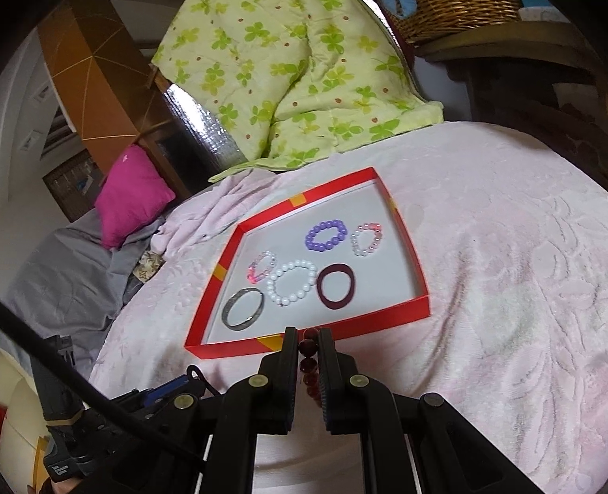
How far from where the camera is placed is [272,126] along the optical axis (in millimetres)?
842

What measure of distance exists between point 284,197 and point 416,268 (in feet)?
1.291

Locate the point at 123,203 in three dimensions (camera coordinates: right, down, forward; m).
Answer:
(-0.692, -0.189, 0.736)

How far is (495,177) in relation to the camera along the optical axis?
0.855 ft

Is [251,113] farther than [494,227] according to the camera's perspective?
Yes

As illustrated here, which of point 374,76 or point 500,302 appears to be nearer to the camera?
point 500,302

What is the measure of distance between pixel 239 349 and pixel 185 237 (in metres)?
0.546

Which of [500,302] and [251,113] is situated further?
[251,113]

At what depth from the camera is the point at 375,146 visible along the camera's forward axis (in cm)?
54.7

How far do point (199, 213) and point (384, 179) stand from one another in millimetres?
499

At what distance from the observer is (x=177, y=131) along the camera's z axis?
0.963 m

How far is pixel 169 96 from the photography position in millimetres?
856

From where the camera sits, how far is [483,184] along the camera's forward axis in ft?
0.863

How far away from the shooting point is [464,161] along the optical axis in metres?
0.324

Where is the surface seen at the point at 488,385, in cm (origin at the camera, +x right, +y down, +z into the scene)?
(12.4, 8.8, 10.6)

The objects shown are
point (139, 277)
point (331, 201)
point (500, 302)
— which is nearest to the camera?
point (500, 302)

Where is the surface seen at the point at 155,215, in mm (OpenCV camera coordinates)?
(-564, -134, 795)

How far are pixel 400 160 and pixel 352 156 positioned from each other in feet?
0.492

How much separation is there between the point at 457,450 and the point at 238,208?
25.30 inches

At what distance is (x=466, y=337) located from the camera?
0.138m

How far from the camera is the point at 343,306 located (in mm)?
219

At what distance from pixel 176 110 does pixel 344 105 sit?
2.582ft

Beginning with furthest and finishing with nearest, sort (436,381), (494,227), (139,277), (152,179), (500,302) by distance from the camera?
(152,179) → (139,277) → (494,227) → (500,302) → (436,381)
